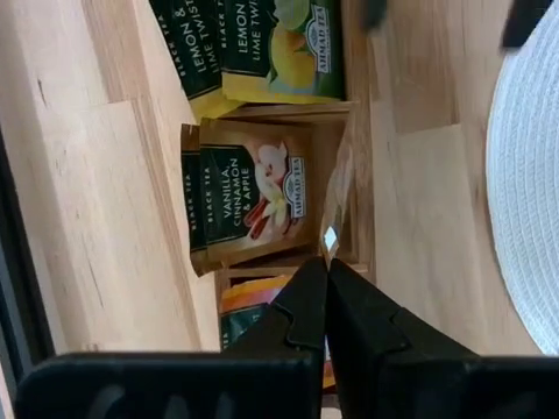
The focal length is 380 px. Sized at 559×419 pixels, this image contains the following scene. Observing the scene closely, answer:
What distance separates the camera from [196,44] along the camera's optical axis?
0.162 meters

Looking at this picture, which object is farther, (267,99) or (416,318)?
(267,99)

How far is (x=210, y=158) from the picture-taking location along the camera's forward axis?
0.167m

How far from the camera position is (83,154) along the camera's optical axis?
23.8 centimetres

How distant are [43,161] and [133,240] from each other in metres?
0.074

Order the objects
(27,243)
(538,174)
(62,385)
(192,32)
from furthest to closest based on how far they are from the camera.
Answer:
(27,243), (538,174), (192,32), (62,385)

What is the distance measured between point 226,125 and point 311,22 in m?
0.067

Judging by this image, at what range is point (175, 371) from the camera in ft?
0.114

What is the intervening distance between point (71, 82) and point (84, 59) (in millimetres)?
16

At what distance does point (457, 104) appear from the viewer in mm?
217

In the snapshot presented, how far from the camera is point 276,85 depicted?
0.177m

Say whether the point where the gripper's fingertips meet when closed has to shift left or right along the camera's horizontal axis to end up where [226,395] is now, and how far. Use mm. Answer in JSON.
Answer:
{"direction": "left", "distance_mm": 20}

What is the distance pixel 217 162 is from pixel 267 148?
0.103 feet

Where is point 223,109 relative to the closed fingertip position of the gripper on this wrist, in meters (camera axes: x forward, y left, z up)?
(0.064, 0.041, 0.065)

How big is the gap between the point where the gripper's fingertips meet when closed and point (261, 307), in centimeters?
8.1

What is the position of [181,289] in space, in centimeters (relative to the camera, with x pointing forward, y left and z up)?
(24.1, 6.2, -5.1)

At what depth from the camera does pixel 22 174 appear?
0.795ft

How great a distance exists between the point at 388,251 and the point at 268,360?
0.206 metres

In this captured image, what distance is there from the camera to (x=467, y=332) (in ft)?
0.751

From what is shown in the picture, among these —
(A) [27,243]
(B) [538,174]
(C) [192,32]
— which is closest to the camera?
(C) [192,32]

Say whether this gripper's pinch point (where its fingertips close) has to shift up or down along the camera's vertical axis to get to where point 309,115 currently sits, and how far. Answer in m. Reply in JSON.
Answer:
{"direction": "up", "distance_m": 0.068}

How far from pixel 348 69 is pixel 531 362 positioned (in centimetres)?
18.5

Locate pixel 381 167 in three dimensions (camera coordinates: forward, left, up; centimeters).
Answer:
(22.4, -6.1, 2.5)

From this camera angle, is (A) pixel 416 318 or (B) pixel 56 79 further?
(B) pixel 56 79

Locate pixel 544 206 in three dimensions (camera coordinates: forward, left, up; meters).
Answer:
(0.216, -0.158, 0.002)

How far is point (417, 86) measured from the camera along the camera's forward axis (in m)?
0.218

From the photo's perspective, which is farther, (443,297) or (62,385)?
(443,297)
